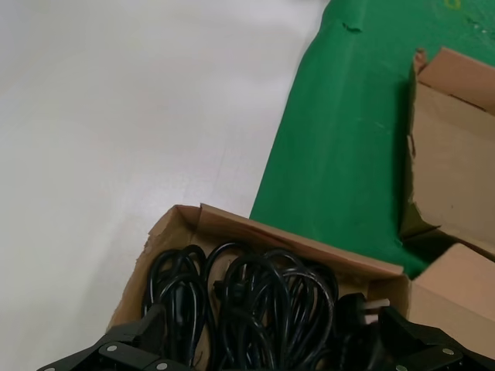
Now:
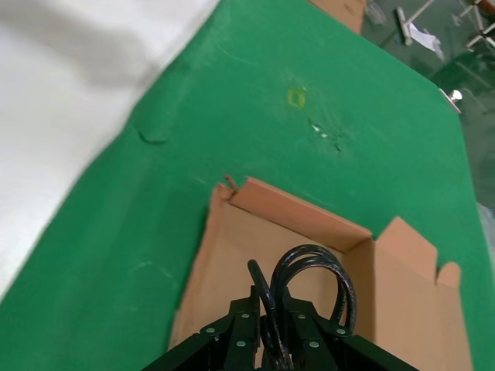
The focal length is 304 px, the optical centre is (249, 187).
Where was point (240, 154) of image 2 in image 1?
[413, 46]
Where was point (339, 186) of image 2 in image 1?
out of view
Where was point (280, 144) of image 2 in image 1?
[445, 39]
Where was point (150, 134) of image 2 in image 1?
[350, 23]
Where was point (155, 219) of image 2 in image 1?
[362, 89]
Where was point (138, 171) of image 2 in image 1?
[347, 51]
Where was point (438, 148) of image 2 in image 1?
out of view
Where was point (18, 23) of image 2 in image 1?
out of view
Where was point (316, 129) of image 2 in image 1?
[475, 26]
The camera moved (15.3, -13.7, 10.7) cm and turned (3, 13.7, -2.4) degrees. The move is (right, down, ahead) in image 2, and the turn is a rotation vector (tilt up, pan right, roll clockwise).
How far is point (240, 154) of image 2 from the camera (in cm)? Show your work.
Same point in image 1: (413, 46)
Lens distortion: small
Without the rotation = (413, 46) rotated by (-3, -13.7, 2.4) degrees = (331, 81)
Shift in x = 331 - 240 = 91 px
Pixels from centre = 331 - 249 = 82 px
Depth = (focal length * move right - pixels from centre * move ahead) / shift = (304 * 15.3 - 82 * 10.7) / 91 = (4651.2 - 877.4) / 91 = 3773.8 / 91 = 41.5 cm
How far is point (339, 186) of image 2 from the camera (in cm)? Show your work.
Same point in image 1: out of view, so can't triangulate
Depth ≈ 46.1 cm
